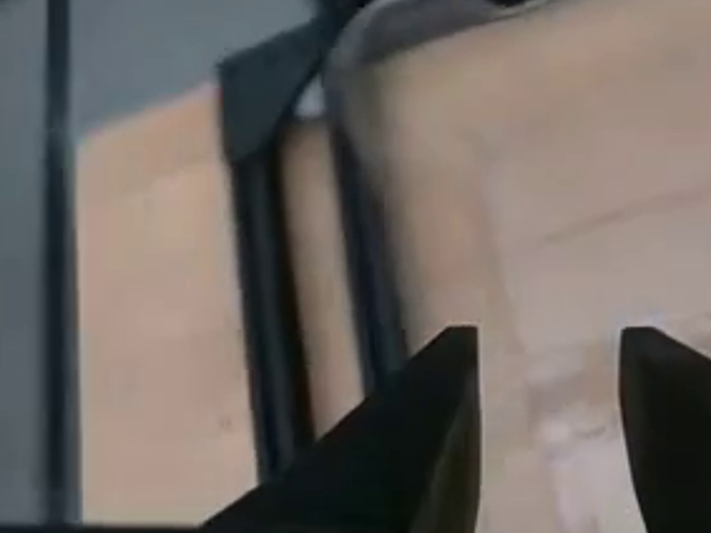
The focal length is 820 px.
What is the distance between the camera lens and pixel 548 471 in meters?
0.326

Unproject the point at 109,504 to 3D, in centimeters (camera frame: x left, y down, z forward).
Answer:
(11.9, 11.6, 42.6)

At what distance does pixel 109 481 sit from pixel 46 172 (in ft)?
4.724

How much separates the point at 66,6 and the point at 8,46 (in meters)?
0.170

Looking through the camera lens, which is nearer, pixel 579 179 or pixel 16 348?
pixel 579 179

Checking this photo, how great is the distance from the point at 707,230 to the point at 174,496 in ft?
0.901

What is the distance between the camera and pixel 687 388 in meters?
0.080

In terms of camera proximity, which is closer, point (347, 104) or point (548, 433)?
point (548, 433)

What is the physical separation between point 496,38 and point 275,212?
13.5cm

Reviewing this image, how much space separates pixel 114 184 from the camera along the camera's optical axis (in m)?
0.473

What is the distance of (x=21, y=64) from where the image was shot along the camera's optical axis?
1863 mm

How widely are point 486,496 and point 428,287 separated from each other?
9.4cm

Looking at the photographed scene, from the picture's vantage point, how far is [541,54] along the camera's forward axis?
365 mm

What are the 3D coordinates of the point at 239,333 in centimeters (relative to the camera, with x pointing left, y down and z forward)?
(5.4, 3.2, 40.8)

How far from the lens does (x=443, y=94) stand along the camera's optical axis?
38.5 cm

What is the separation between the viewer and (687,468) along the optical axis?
0.253 feet

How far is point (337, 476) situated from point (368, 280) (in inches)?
11.96

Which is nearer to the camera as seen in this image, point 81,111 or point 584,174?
point 584,174

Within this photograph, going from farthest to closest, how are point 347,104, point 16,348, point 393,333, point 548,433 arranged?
point 16,348 → point 347,104 → point 393,333 → point 548,433

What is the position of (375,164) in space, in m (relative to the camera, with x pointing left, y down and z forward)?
(-0.011, -0.049, 0.387)

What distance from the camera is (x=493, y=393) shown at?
344 millimetres

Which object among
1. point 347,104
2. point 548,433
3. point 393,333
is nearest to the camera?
point 548,433

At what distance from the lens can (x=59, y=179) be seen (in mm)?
1723
